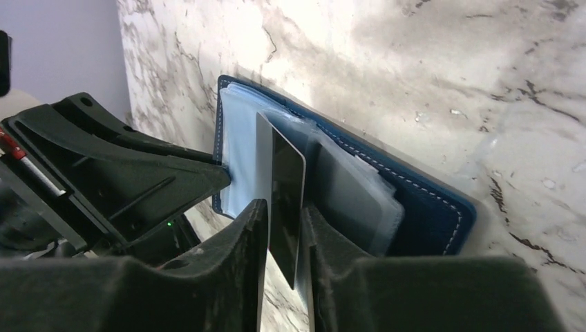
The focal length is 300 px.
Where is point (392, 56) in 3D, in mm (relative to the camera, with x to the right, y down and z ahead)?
(35, -39, 105)

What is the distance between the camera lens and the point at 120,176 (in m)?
0.181

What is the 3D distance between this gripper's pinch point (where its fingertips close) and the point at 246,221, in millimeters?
40

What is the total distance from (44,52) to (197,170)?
0.442 m

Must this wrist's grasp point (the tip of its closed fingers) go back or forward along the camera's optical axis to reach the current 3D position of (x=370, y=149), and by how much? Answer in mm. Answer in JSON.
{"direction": "back", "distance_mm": 30}

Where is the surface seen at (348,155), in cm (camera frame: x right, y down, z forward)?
(2.2, -0.5, 12.3)

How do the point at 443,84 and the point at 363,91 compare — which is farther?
the point at 363,91

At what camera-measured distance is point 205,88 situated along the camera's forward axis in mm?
241

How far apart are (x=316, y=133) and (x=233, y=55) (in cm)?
9.6

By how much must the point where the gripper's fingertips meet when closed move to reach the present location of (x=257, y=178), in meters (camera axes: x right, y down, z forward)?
(-0.017, -0.012, 0.027)

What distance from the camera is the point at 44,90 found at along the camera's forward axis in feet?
1.545

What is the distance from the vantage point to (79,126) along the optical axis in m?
0.195

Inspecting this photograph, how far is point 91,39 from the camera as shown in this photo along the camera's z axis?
47.0cm

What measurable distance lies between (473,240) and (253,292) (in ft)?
0.252

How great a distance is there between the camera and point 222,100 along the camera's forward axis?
185 millimetres

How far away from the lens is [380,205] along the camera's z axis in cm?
10.8

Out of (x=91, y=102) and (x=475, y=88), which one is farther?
(x=91, y=102)

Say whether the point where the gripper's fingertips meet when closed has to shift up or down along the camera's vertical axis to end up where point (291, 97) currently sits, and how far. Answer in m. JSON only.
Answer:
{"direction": "up", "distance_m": 0.056}

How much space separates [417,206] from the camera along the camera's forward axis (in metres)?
0.106

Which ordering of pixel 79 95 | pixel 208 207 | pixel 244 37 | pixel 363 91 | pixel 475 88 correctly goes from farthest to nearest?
1. pixel 208 207
2. pixel 79 95
3. pixel 244 37
4. pixel 363 91
5. pixel 475 88

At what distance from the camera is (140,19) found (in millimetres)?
349

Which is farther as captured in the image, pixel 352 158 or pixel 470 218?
pixel 352 158

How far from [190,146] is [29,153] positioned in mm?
146

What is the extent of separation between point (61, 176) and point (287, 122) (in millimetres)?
133

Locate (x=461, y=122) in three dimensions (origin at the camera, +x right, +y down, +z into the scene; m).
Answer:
(0.052, -0.014, 0.092)

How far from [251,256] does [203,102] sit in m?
0.182

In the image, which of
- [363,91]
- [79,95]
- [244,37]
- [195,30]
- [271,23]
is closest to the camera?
[363,91]
